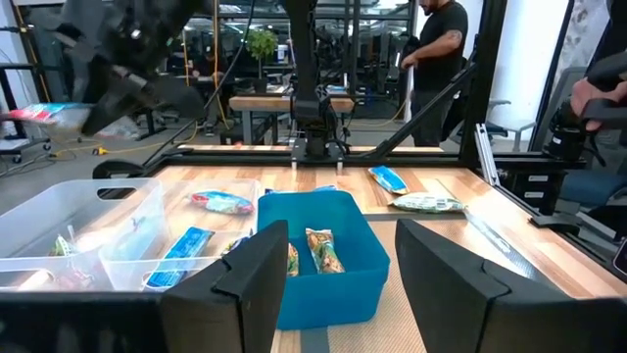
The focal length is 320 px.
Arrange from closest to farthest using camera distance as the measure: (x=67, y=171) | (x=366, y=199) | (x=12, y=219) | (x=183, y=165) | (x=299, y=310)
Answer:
(x=299, y=310)
(x=12, y=219)
(x=366, y=199)
(x=183, y=165)
(x=67, y=171)

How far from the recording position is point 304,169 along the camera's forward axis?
0.753 m

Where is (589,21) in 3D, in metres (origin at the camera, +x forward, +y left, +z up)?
(2.245, -1.951, 1.134)

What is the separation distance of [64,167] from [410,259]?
348.4 cm

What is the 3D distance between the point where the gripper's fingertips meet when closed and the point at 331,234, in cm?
31.8

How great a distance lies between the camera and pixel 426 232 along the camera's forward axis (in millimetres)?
92

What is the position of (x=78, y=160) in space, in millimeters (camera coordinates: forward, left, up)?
(2936, 2219, 183)

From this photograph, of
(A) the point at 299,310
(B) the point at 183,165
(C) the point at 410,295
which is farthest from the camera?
(B) the point at 183,165

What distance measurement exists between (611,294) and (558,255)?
0.250 ft

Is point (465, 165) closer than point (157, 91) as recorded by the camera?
No

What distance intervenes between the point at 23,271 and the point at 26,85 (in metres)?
4.165

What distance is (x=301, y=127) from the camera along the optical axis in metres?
0.734

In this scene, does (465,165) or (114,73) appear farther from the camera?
(465,165)

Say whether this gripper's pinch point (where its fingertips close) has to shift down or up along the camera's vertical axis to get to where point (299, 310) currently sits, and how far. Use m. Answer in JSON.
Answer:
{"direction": "down", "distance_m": 0.100}

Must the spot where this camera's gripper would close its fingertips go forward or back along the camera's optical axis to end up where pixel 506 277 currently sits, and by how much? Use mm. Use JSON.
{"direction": "back", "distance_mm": 44}

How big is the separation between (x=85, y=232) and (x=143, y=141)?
3.378 meters

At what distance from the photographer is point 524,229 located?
48.8 centimetres

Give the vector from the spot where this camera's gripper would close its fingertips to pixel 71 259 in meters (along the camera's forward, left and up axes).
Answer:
(0.165, 0.225, -0.050)

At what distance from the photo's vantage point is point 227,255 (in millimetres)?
78

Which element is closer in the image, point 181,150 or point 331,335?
point 331,335

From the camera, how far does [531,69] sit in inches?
110.08

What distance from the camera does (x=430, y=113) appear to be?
766 millimetres

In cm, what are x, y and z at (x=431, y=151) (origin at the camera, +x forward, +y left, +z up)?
(85.9, -31.3, 7.7)

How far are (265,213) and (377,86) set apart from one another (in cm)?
357.6

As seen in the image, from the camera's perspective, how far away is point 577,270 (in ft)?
1.304

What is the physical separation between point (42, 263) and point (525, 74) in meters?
3.527

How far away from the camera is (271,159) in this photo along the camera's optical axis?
0.788 m
